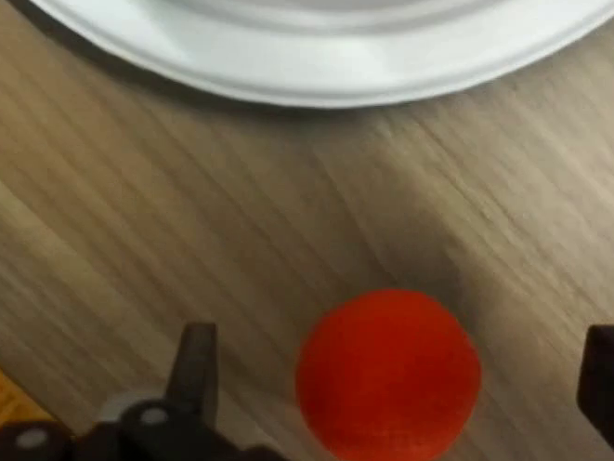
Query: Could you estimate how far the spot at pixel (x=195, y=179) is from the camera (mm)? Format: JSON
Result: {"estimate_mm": 178}
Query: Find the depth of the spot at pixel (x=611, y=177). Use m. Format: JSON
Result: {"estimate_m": 0.186}
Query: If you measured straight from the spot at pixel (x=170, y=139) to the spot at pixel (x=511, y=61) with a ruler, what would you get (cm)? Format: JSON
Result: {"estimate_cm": 8.5}
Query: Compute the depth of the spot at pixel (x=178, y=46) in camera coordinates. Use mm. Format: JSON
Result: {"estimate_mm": 154}
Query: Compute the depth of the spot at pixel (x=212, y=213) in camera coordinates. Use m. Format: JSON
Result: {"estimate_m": 0.180}
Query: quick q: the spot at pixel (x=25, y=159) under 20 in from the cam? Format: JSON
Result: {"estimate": true}
